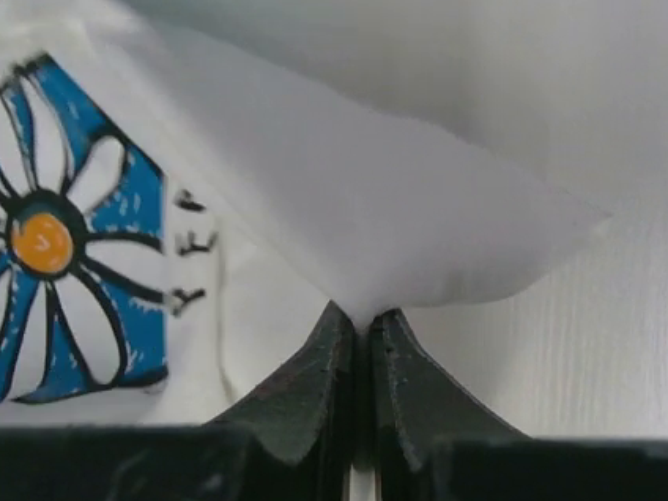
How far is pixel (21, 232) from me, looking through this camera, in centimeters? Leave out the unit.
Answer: 35.0
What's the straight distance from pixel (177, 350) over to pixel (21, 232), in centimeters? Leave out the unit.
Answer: 11.3
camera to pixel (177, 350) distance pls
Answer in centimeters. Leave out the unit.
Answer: 32.4
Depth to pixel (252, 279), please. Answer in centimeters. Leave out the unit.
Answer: 31.6
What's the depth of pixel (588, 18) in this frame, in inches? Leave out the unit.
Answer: 11.1
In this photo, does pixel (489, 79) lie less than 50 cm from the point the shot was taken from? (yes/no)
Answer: Yes
